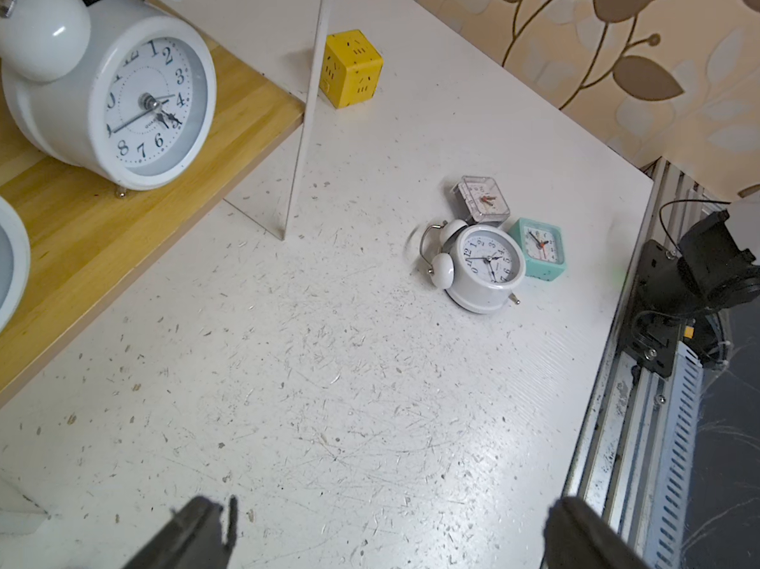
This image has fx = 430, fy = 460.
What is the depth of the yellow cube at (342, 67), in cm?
51.9
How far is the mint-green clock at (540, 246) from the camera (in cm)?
49.0
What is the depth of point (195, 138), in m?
0.24
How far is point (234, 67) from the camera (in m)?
0.30
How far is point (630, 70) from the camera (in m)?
0.69
